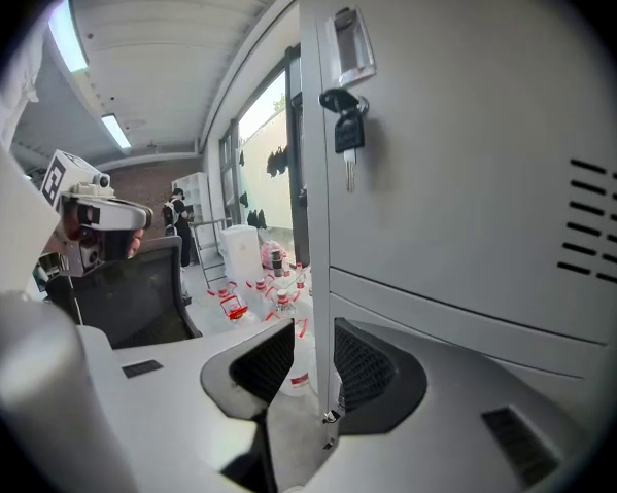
From where this photo was taken, how far away is the spot at (305, 269) in cm? Answer in a sentence.
Answer:
The depth of the spot at (305, 269) is 115.3cm.
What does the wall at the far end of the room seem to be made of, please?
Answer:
Brick
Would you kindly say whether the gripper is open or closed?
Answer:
The gripper is open.
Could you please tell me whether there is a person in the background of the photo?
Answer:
Yes, a person is standing in the background.
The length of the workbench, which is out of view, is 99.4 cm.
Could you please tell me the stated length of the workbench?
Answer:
99.4 cm
